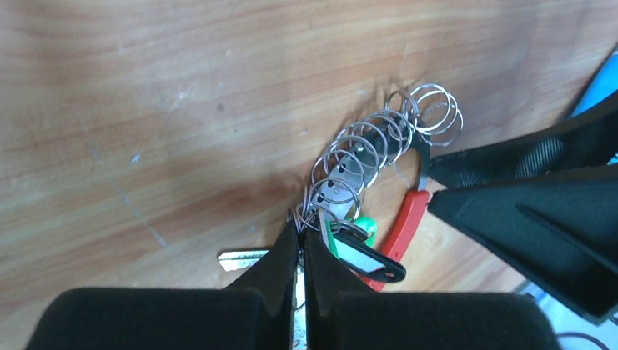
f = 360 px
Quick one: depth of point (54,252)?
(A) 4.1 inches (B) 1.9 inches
A
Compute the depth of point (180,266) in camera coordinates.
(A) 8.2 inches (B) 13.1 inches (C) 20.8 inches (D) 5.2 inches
D
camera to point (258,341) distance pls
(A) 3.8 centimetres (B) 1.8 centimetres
A
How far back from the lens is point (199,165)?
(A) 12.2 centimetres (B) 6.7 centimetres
A
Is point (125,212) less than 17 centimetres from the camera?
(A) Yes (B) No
A
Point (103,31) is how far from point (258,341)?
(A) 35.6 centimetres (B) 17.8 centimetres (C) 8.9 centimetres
C
